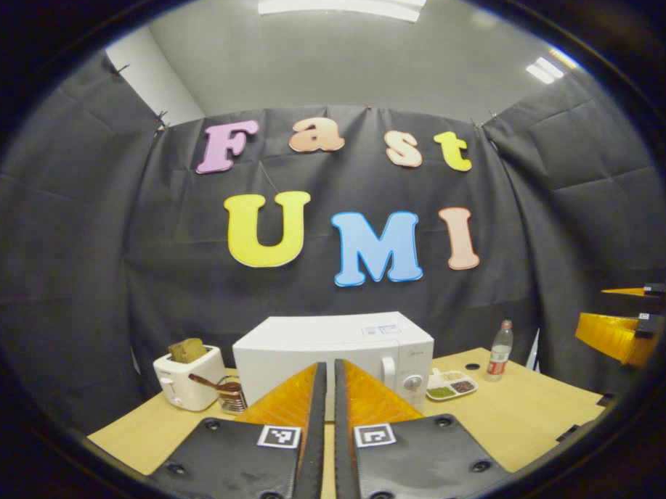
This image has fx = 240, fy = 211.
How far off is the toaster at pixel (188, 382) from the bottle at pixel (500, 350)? approx. 89.4 centimetres
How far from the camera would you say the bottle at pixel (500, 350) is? approx. 50.7 centimetres
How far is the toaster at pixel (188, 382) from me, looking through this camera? approx. 41.9 centimetres
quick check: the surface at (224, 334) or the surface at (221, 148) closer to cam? the surface at (224, 334)
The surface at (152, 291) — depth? approx. 74.5 centimetres
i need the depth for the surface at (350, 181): approx. 97.5 centimetres
